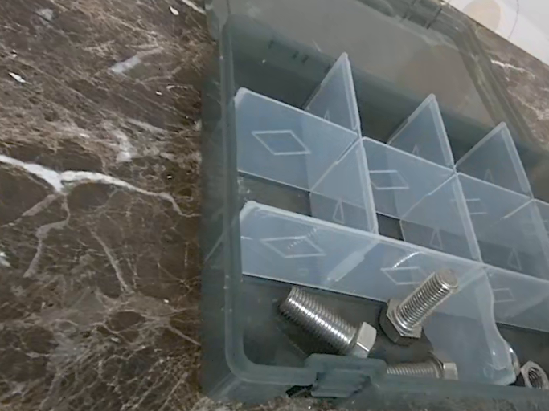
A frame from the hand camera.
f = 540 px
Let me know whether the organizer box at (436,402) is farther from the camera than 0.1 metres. Yes
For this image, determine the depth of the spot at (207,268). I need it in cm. About 26.0 centimetres
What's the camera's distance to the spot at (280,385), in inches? About 8.4 inches
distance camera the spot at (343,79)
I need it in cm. About 32.6 centimetres
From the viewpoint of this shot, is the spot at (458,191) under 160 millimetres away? No
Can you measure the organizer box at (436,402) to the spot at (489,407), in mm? About 37 millimetres
